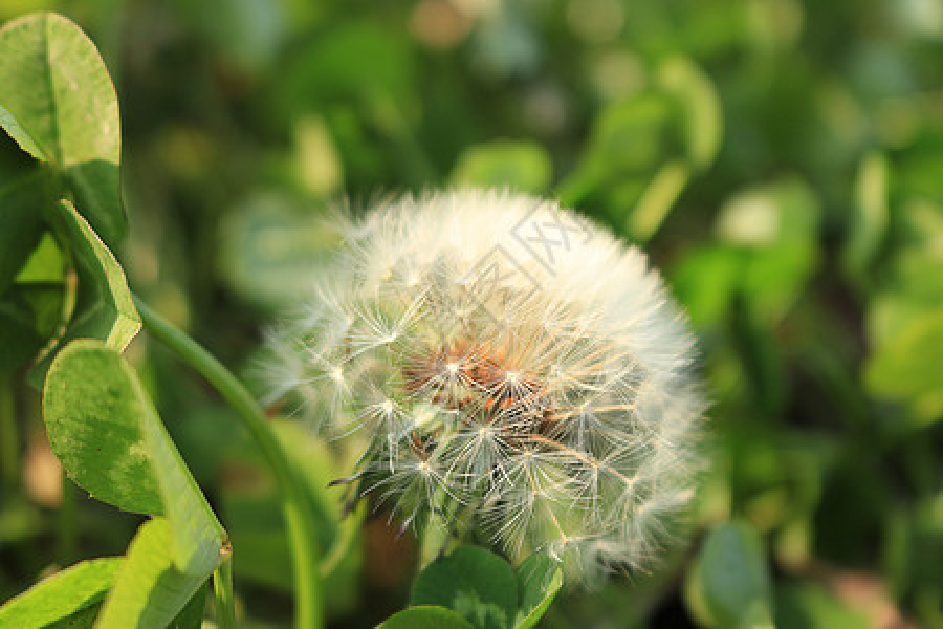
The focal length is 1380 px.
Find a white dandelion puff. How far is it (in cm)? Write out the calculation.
Pixel: (503, 376)
Endpoints: (323, 271), (692, 489)
Span in the image = √((692 - 323)² + (489 - 271)²) = 429 px
Actual span ≈ 4.0 cm
Distance = focal length × actual span / span in the image = 1380 × 4.0 / 429 = 12.9 cm
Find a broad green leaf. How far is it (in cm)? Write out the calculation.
Pixel: (126, 449)
Endpoints: (57, 357), (214, 567)
Span in the image = √((214 - 57)² + (567 - 357)²) = 262 px
Actual span ≈ 2.1 cm
Distance = focal length × actual span / span in the image = 1380 × 2.1 / 262 = 11.1 cm
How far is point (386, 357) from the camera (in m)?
0.129
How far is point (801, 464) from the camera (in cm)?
16.9
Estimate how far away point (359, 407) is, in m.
0.128
